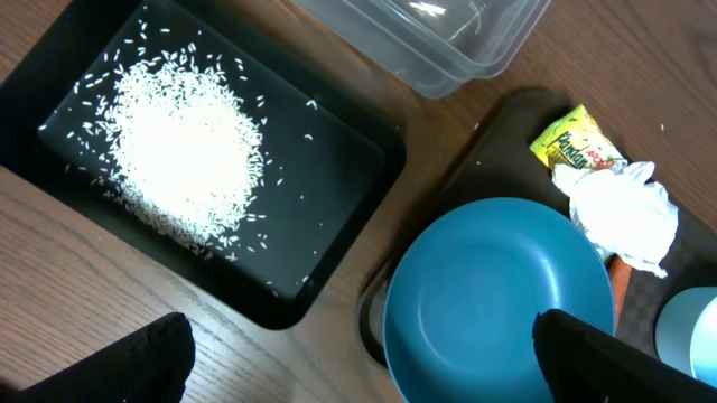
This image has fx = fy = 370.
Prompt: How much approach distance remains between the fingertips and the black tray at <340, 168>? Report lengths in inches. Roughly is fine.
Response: The approach depth from the fingertips to the black tray at <340, 168> is about 9 in.

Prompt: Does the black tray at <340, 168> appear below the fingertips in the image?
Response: No.

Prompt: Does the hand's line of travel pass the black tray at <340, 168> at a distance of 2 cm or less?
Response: no

